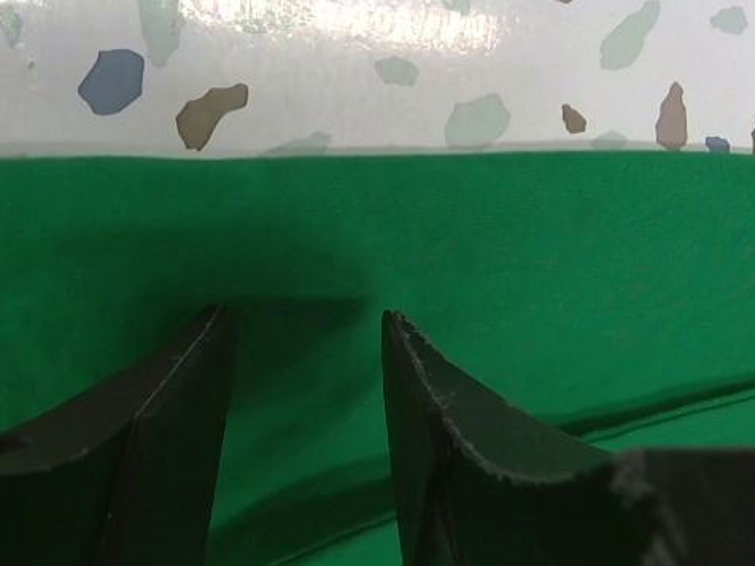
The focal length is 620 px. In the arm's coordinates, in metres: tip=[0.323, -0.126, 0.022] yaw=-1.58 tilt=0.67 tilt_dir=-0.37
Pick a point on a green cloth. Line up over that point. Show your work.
Green cloth: pixel (654, 290)
Going straight down, the gripper lands at: (300, 312)
Offset right in the picture ≈ 0.115 m
Offset up in the picture ≈ -0.006 m (as if seen from straight overhead; perspective puts the point's pixel above the landing spot)
Picture right, in the arm's axes = (cos(yaw), sin(yaw)) = (cos(-1.58), sin(-1.58)) = (-0.009, -1.000)
Picture up, in the arm's axes = (-sin(yaw), cos(yaw)) = (1.000, -0.009)
Move = offset right × picture right + offset up × picture up = 0.115 × (-0.009, -1.000) + (-0.006) × (1.000, -0.009) = (-0.007, -0.115) m
New position = tip + move = (0.323, -0.126) + (-0.007, -0.115) = (0.316, -0.241) m
Length of the move = √((-0.007)² + (-0.115)²) = 0.115 m
Lined up before the move (within 0.02 m)? 0.115 ≥ 0.02, so no
